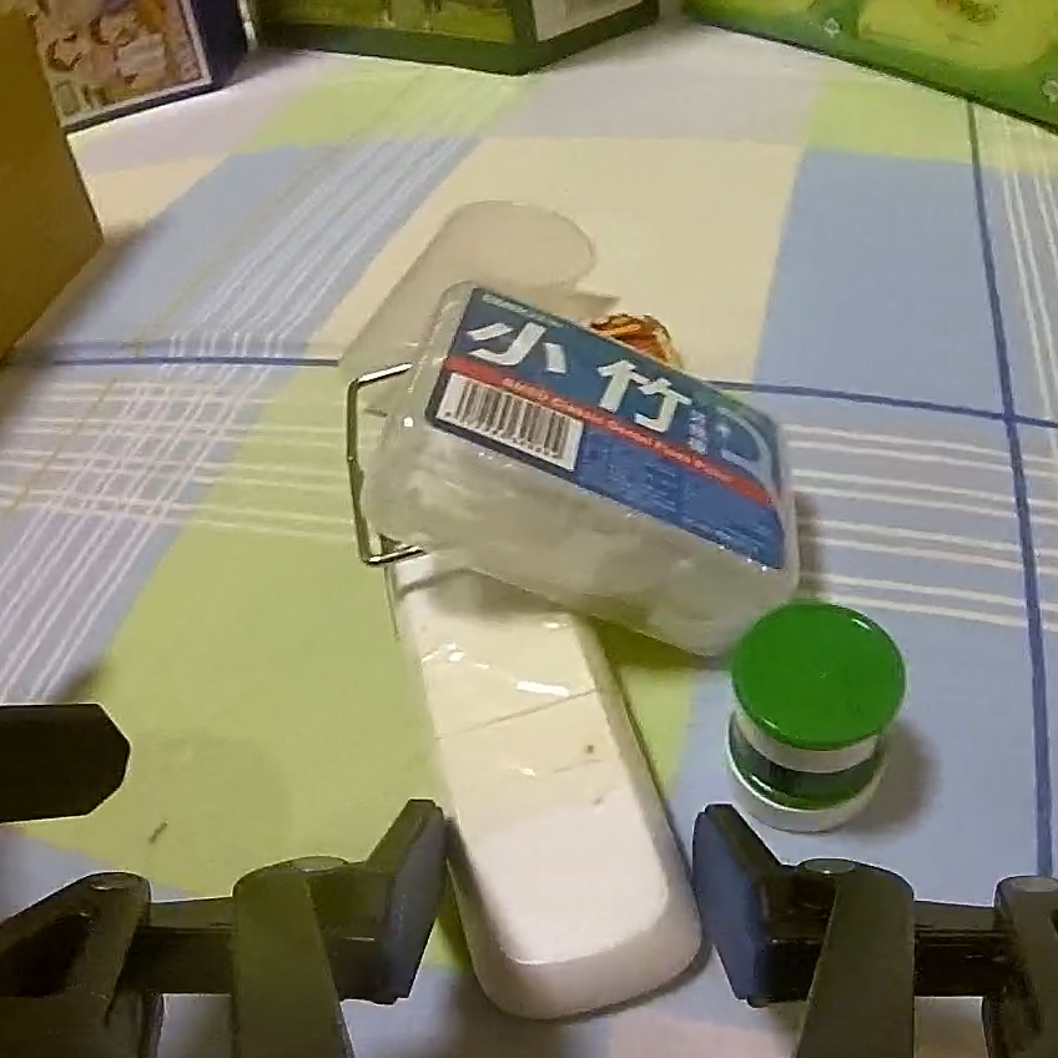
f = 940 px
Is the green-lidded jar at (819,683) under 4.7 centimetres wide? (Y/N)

Y

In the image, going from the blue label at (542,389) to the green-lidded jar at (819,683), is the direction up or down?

down

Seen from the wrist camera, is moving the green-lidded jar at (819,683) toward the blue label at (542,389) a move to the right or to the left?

left

